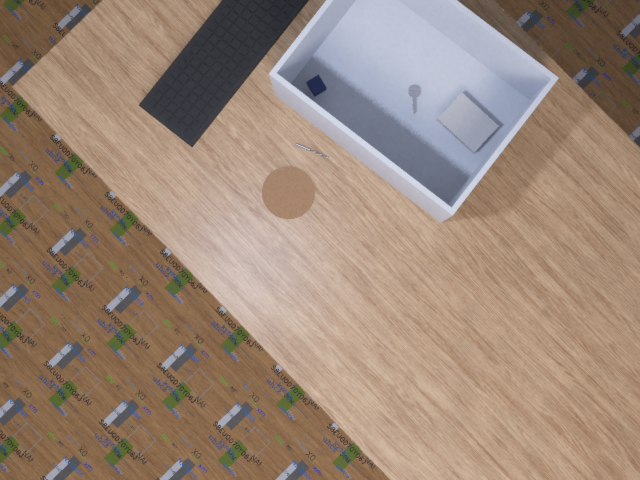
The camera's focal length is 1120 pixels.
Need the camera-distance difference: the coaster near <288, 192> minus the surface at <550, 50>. roughly -94 centimetres
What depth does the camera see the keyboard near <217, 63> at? roughly 214 centimetres
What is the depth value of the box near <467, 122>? roughly 212 centimetres
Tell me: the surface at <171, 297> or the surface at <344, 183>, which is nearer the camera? the surface at <344, 183>
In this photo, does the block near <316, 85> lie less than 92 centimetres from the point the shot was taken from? no
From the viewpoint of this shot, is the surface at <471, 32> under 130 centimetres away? no
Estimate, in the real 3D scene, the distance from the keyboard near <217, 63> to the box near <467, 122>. roughly 49 centimetres
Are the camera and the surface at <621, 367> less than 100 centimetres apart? no
